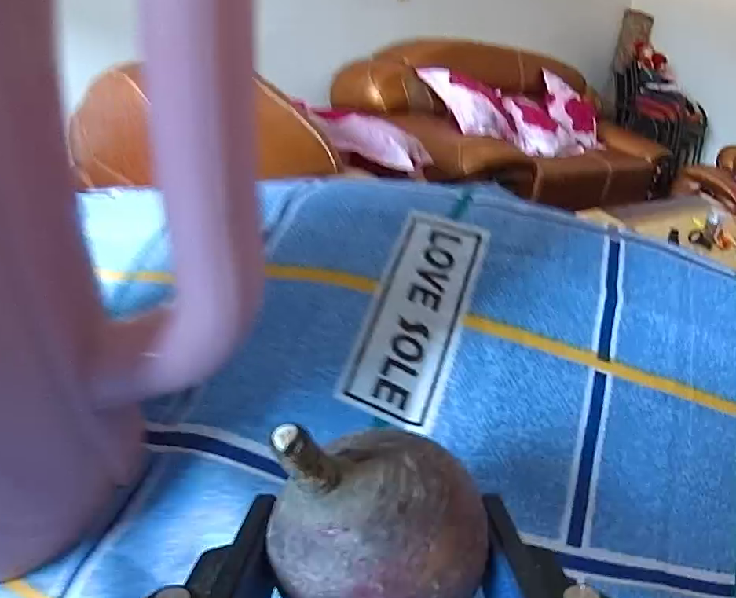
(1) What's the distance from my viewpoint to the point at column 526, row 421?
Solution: ~0.164m
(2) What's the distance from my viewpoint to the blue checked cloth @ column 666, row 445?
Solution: ~0.155m
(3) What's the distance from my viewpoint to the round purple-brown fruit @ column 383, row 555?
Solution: ~0.075m
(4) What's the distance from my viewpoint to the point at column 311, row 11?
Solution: ~1.939m
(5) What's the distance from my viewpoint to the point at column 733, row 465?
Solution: ~0.148m
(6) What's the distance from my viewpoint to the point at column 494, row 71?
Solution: ~2.363m
